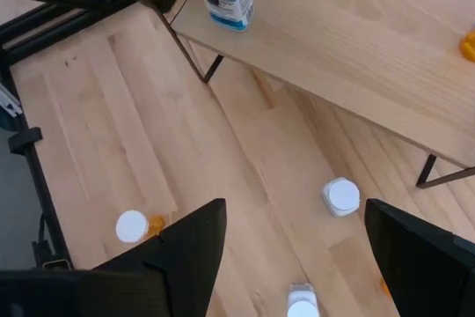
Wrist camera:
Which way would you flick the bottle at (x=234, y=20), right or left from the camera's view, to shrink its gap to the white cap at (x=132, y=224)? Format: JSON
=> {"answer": "left"}
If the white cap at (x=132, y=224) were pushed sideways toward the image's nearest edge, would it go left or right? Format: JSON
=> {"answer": "left"}
